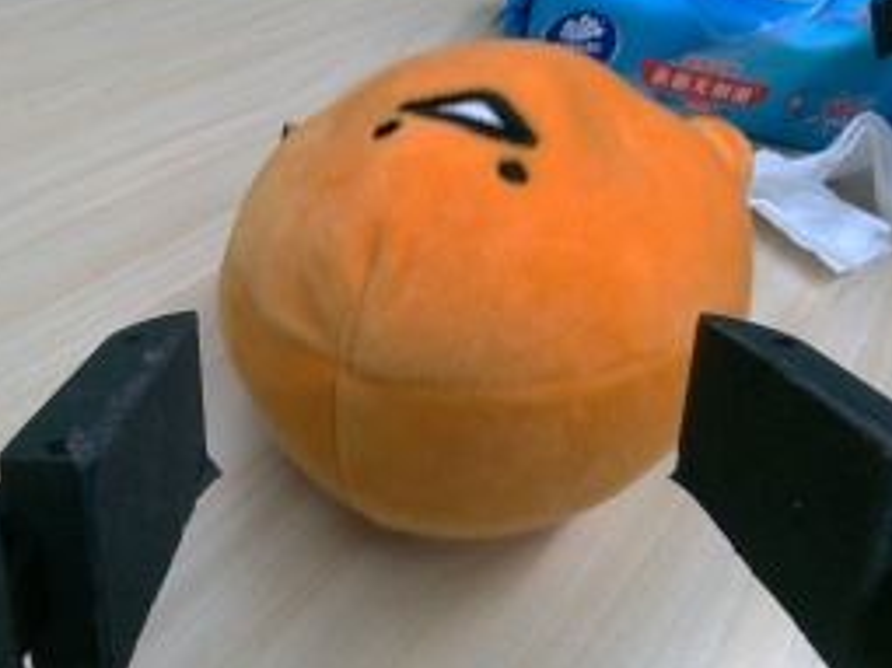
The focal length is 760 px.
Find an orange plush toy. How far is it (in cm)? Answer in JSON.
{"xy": [487, 243], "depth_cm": 13.2}
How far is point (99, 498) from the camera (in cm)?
6.8
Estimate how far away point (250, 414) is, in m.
0.220
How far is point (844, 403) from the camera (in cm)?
7.4
